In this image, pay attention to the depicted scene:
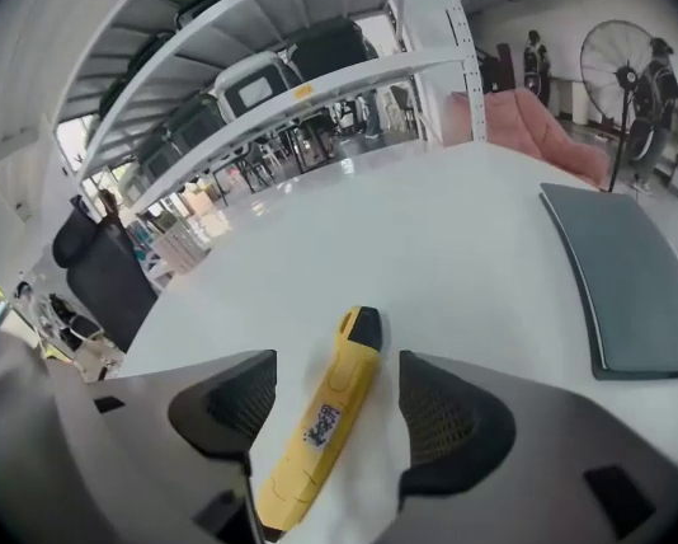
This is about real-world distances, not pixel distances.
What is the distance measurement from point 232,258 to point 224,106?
748 millimetres

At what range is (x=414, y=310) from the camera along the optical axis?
0.148 metres

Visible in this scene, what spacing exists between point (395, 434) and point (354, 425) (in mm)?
26

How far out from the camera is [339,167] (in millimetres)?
1165

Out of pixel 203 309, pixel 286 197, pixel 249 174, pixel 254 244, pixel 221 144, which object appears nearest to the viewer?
pixel 203 309

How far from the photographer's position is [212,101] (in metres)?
0.560

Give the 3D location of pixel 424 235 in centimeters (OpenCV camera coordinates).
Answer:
(9.4, -3.9, 20.0)

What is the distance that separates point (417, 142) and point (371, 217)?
47.56 inches

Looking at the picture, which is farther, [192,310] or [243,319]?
[192,310]

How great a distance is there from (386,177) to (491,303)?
302 mm

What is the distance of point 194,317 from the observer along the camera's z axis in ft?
0.819

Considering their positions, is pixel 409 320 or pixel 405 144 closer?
pixel 409 320

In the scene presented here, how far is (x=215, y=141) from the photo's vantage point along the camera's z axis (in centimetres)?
55.0

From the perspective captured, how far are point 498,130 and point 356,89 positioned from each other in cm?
78.9

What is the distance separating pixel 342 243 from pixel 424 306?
0.132 m

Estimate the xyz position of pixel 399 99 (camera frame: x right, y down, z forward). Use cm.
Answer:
(102.5, -285.9, 246.6)

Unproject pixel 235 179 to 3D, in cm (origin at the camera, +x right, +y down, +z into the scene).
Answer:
(-253.0, -222.2, 407.1)

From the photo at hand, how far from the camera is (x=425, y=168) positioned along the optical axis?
31.8cm

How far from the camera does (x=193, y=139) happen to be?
648 mm

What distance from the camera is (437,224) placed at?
0.205m

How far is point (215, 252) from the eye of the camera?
395 mm

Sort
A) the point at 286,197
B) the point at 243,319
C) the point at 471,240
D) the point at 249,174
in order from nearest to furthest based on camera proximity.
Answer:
the point at 471,240 → the point at 243,319 → the point at 286,197 → the point at 249,174

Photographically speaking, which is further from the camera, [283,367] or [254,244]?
[254,244]
